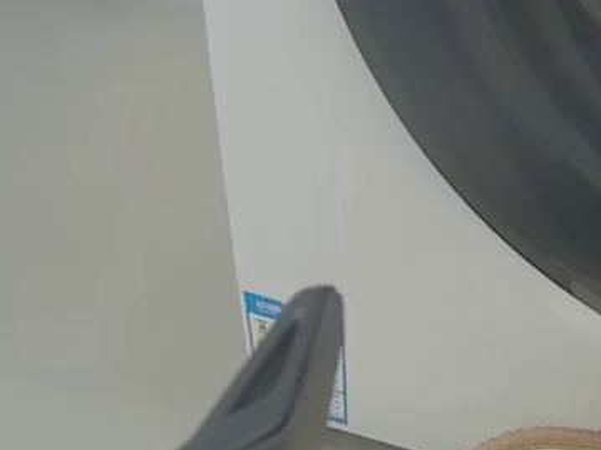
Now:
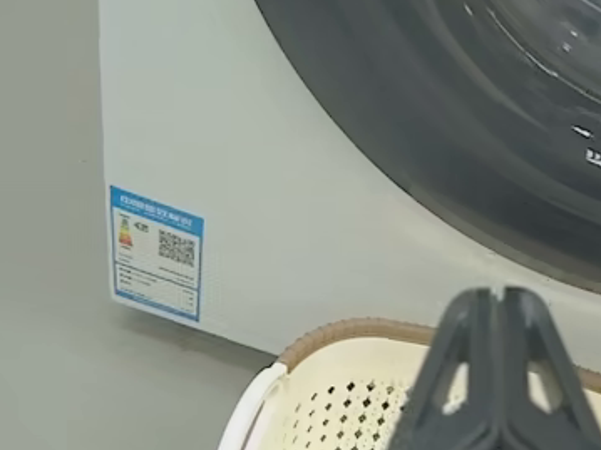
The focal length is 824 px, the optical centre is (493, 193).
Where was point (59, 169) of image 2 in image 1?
[196, 260]
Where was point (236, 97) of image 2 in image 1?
[366, 188]
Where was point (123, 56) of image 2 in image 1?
[241, 154]
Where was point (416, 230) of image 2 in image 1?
[580, 319]
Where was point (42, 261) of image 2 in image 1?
[185, 362]
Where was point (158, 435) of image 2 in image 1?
out of view
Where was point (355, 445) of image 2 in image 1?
out of view
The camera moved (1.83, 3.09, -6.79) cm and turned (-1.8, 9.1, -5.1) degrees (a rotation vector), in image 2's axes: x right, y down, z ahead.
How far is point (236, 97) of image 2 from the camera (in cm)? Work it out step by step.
Match in image 1: (366, 188)
Lens distortion: small
Corrected for the turn = (366, 188) rotated by (1.8, -9.1, 5.1) degrees = (230, 144)
Shift in y = 144 - 97 = 47 px
Pixels from centre = 144 - 193 = -49 px
Depth = (focal length * move down - pixels from centre * move ahead) / shift = (824 * 3.09 - (-49) * (-6.79)) / 47 = (2546.16 - 332.71) / 47 = 2213.45 / 47 = 47.1 cm
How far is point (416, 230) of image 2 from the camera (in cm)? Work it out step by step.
Match in image 1: (580, 319)
Lens distortion: small
Corrected for the turn = (580, 319) rotated by (1.8, -9.1, 5.1) degrees = (439, 294)
Shift in y = 294 - 230 = 64 px
Pixels from centre = 294 - 193 = 101 px
Depth = (focal length * move down - pixels from centre * move ahead) / shift = (824 * 3.09 - 101 * (-6.79)) / 64 = (2546.16 - (-685.79)) / 64 = 3231.95 / 64 = 50.5 cm
